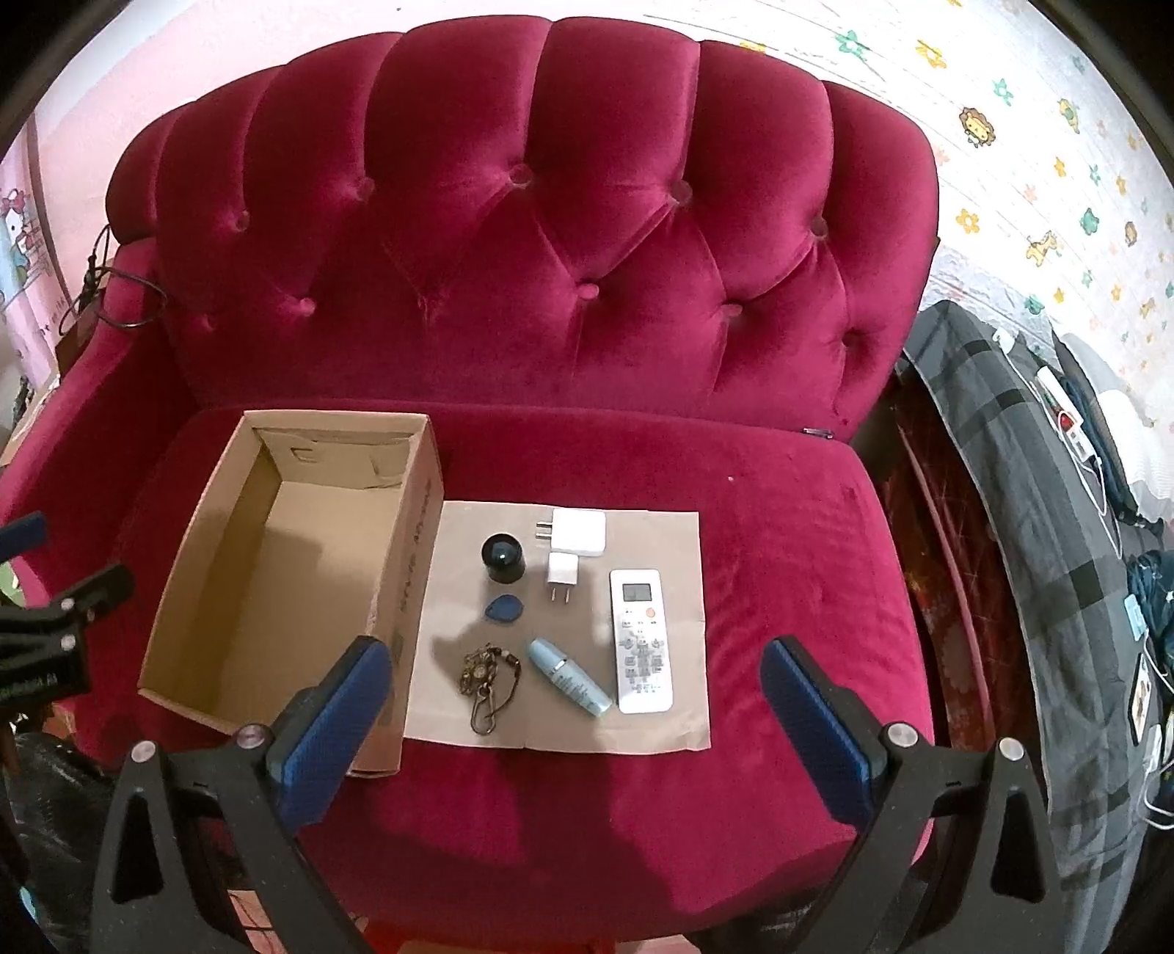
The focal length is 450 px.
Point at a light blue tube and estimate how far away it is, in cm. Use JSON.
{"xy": [544, 654], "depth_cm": 37.2}
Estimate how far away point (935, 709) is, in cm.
53.6
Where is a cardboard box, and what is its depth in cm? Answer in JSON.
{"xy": [312, 531], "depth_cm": 42.9}
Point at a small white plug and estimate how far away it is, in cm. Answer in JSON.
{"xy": [564, 564], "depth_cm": 41.5}
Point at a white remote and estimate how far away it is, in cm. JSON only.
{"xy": [637, 604], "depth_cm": 41.1}
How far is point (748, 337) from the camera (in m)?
0.505
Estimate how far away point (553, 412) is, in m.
0.559
